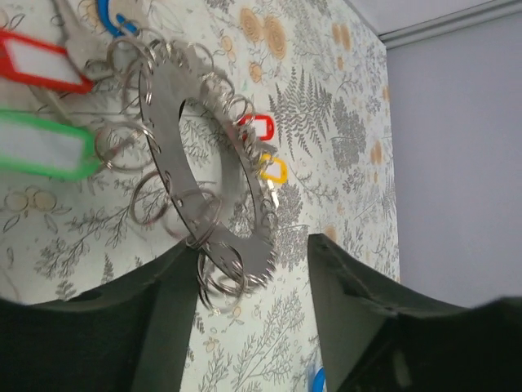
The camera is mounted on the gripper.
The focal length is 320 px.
**Question:** State the distance between the gripper fingertips and the silver key @ (86, 49). No need to be exact. Don't use digits.
**Answer:** one hundred twenty-seven millimetres

**Question:** Q: how far are the fingertips from the green tag @ (37, 146)? No need to be exact. Don't use digits.
**Answer:** one hundred five millimetres

